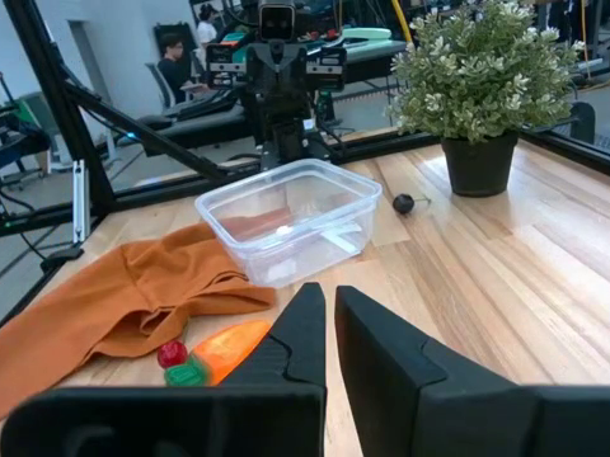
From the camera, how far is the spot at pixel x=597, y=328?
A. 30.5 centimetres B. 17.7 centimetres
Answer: A
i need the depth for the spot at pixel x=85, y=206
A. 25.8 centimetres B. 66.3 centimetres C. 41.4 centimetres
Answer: B
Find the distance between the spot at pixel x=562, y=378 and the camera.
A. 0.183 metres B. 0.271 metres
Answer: B
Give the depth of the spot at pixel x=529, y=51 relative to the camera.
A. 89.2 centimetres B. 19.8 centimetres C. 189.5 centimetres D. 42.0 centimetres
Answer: D
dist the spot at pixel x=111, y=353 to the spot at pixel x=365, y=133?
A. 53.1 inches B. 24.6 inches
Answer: B
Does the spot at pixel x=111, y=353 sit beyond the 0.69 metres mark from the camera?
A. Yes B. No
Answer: B
